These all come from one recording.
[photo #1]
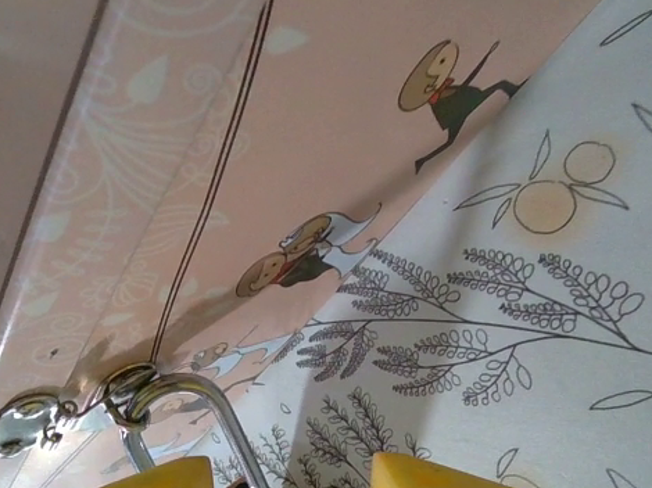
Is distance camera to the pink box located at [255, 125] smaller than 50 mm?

no

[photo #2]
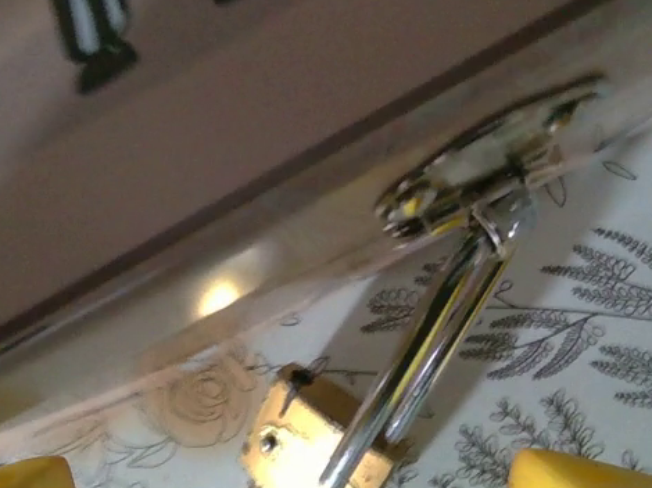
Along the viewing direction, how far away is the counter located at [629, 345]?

The depth is 117 mm.

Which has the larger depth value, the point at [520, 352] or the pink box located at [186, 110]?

The point at [520, 352] is more distant.

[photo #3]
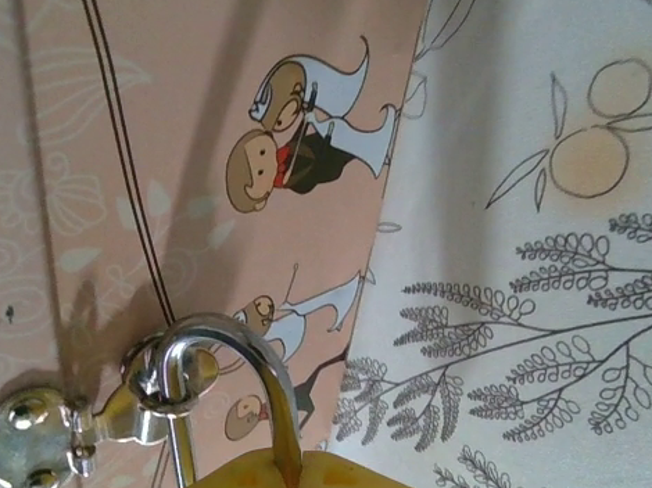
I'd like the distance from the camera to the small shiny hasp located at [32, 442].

Roughly 82 mm.

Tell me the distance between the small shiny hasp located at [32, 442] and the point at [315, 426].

It's about 79 mm.

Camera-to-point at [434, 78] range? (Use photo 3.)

It's about 103 mm away.

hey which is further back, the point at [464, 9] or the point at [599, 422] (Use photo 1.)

The point at [599, 422].

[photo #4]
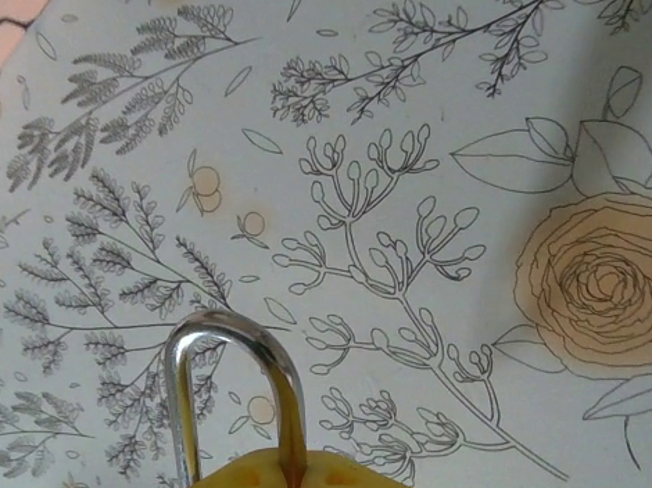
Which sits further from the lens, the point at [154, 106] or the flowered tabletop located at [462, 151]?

The point at [154, 106] is the farther one.

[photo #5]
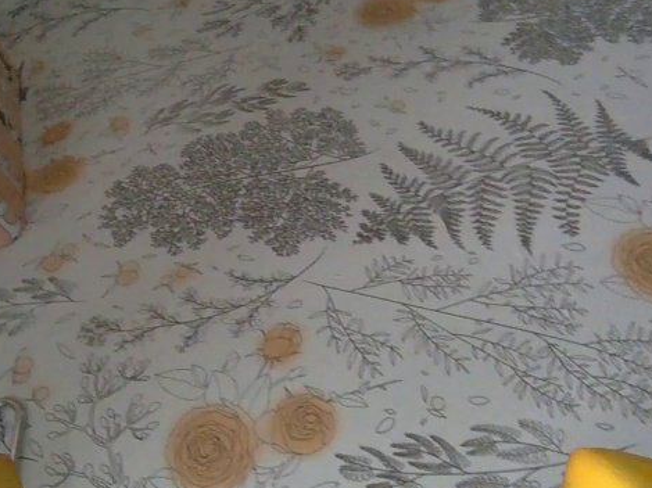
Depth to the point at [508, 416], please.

221 mm or so.

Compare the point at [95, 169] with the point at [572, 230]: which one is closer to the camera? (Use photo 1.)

The nearer one is the point at [95, 169].

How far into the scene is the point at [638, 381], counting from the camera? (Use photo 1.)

It's 100 mm away.

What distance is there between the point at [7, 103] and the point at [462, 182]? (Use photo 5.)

My estimate is 290 mm.

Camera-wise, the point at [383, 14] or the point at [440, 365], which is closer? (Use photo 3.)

The point at [383, 14] is in front.

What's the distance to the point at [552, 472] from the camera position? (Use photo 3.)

The depth is 101 mm.

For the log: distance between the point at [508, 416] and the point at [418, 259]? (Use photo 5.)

I'd say 83 mm.

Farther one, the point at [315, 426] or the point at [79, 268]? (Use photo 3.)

the point at [315, 426]

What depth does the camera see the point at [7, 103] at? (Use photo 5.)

About 343 mm from the camera.

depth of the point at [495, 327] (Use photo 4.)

The depth is 131 mm.

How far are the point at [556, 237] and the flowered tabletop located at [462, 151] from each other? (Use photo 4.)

Close to 29 mm.

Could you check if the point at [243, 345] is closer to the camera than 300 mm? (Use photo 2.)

yes

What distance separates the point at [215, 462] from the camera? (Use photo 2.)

Maybe 125 mm.

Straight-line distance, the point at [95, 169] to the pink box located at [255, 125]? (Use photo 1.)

I get 22 mm.

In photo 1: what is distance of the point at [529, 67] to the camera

Somewhere near 108 mm.

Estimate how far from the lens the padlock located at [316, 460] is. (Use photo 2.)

It's 104 mm away.

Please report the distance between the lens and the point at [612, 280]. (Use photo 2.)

120 mm, roughly.

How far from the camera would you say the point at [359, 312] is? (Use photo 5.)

The depth is 254 mm.

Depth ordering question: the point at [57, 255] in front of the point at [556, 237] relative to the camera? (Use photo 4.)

no

